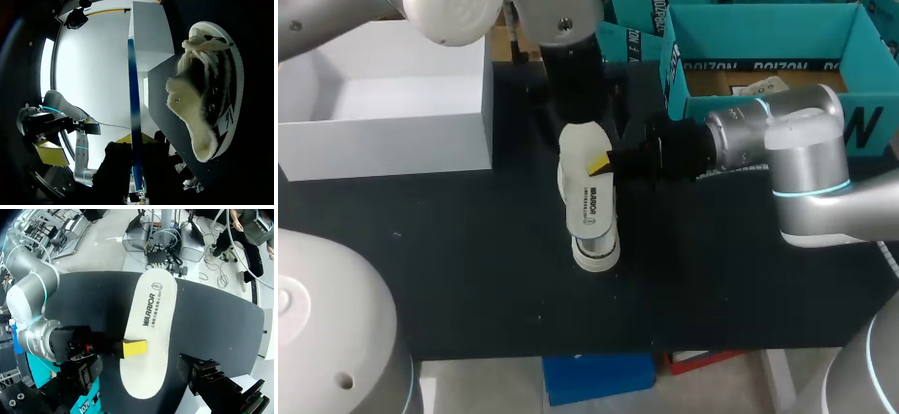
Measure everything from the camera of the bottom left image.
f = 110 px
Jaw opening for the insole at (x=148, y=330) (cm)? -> Roughly 7.0 centimetres.
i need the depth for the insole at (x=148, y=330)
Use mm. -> It's roughly 164 millimetres from the lens.
